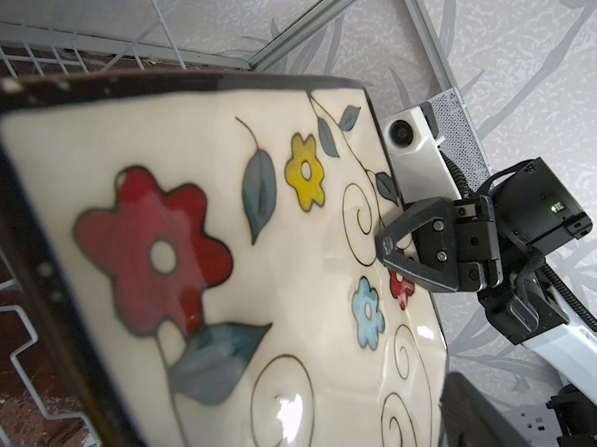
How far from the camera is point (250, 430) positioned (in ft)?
0.316

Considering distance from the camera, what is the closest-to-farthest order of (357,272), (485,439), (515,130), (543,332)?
(485,439)
(357,272)
(543,332)
(515,130)

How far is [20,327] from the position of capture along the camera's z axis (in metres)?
0.299

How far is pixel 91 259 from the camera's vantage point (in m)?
0.067

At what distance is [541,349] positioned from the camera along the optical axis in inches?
12.80

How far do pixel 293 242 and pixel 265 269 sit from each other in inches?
0.82

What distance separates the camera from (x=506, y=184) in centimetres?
28.6

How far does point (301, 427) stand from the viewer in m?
0.115

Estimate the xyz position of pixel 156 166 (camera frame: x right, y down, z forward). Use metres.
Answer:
(-0.035, -0.013, 0.081)

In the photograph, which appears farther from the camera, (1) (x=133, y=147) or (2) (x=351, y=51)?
(2) (x=351, y=51)

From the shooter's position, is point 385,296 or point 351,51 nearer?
point 385,296

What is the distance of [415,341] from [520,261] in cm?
16.0

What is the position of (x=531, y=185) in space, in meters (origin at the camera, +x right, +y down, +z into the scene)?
(0.206, -0.032, 0.270)

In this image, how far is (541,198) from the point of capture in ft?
0.867

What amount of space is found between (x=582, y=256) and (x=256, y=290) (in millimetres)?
798

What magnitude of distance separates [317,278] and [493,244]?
165 millimetres

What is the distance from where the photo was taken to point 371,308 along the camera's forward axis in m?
0.178

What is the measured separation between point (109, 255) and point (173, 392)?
0.033 metres

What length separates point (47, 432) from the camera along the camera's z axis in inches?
11.56

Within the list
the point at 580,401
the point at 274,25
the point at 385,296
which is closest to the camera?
the point at 385,296

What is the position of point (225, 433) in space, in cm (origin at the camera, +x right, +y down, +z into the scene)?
(-1.9, 5.1, 8.9)

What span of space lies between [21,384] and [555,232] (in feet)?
1.546

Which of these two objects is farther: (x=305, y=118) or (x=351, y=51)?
(x=351, y=51)
